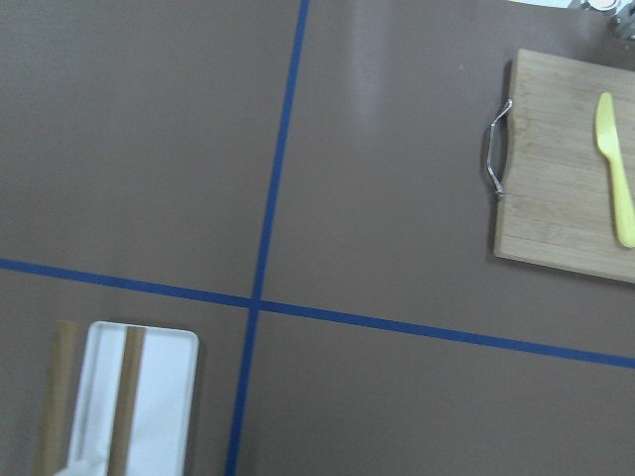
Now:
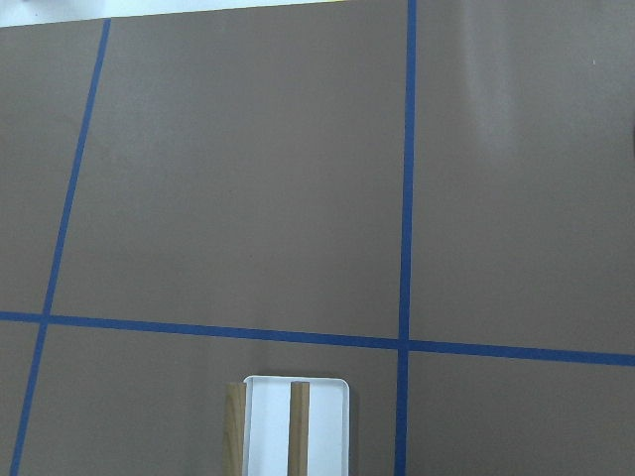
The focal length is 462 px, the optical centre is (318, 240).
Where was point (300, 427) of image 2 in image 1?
[130, 370]
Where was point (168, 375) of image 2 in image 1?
[10, 315]
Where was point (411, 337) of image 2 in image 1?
[263, 298]
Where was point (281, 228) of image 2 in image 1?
[150, 179]
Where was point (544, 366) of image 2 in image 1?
[376, 333]
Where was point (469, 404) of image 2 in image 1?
[307, 362]
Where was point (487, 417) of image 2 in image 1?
[321, 375]
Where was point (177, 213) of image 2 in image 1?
[39, 149]
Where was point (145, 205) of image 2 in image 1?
[4, 136]
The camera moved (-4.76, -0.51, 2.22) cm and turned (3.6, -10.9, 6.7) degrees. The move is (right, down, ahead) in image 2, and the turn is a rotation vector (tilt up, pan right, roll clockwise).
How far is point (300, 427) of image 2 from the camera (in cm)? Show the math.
Match in image 1: (130, 370)
Lens distortion: small
Without the rotation = (130, 370) rotated by (-3.6, 10.9, -6.7) degrees = (240, 410)
Parallax in x = 240 − 300 = -60 px
Pixels from centre = 240 − 318 = -78 px
Depth = (focal length × move right − pixels from centre × move ahead) ÷ parallax = (462 × (-4.76) − (-78) × 2.22) ÷ (-60) = (-2199.12 − (-173.16)) ÷ (-60) = -2025.96 ÷ (-60) = 33.8 cm
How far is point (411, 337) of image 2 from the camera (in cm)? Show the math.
Match in image 1: (263, 298)
Lens distortion: small
Without the rotation = (263, 298) rotated by (-3.6, 10.9, -6.7) degrees = (360, 328)
Parallax in x = 360 − 411 = -51 px
Pixels from centre = 360 − 318 = 42 px
Depth = (focal length × move right − pixels from centre × move ahead) ÷ parallax = (462 × (-4.76) − 42 × 2.22) ÷ (-51) = (-2199.12 − 93.24) ÷ (-51) = -2292.36 ÷ (-51) = 44.9 cm
